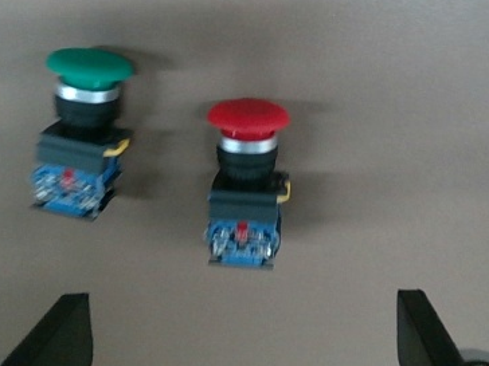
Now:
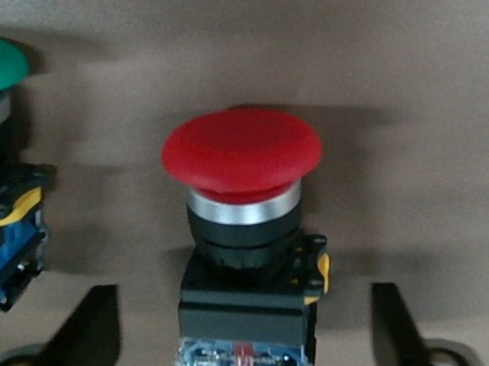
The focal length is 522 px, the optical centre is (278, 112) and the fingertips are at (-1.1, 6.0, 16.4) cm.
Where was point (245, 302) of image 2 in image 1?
[245, 199]
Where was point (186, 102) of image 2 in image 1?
[214, 95]
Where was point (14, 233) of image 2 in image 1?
[111, 165]
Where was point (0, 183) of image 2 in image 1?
[107, 134]
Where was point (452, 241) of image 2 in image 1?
[359, 179]
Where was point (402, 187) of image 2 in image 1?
[332, 147]
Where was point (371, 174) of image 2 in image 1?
[315, 140]
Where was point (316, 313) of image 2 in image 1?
[281, 213]
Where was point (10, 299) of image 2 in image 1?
[103, 205]
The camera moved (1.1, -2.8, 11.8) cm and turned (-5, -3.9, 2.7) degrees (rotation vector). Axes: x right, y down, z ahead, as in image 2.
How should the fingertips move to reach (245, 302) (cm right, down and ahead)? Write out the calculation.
In image 1: (245, 199)
Lens distortion: small
Corrected for the turn = (245, 199) rotated by (5, 3.9, -2.7) degrees = (284, 153)
Parallax in y = 153 - 302 = -149 px
Pixels from centre = 153 - 112 = 41 px
Depth = (focal length · move down - pixels from centre · move ahead) / parallax = (522 · (-2.8) - 41 · 11.8) / (-149) = (-1461.6 - 483.8) / (-149) = -1945.4 / (-149) = 13.1 cm
Right of the camera = (x - centre x) · depth / focal length = (245 - 278) · 13.1 / 522 = -0.8 cm
Down from the camera = (y - centre y) · depth / focal length = (302 - 112) · 13.1 / 522 = 4.8 cm
Offset = (right, down, depth) - fingertips = (-0.8, 4.8, 13.1) - (-1.1, 6.0, 16.4) = (0.3, -1.2, -3.3) cm
Between the fingers? maybe
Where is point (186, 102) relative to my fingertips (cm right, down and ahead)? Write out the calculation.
In image 1: (214, 95)
Lens distortion: small
Corrected for the turn = (214, 95) rotated by (5, 3.9, -2.7) degrees = (248, 52)
Parallax in x = 248 - 186 = 62 px
Pixels from centre = 248 - 278 = -30 px
Depth = (focal length · move right - pixels from centre · move ahead) / parallax = (522 · 1.1 - (-30) · 11.8) / 62 = (574.2 - (-354)) / 62 = 928.2 / 62 = 15.0 cm
Right of the camera = (x - centre x) · depth / focal length = (186 - 278) · 15.0 / 522 = -2.6 cm
Down from the camera = (y - centre y) · depth / focal length = (102 - 112) · 15.0 / 522 = -0.3 cm
Offset = (right, down, depth) - fingertips = (-2.6, -0.3, 15.0) - (-1.1, 6.0, 16.4) = (-1.5, -6.3, -1.4) cm
Between the fingers? no
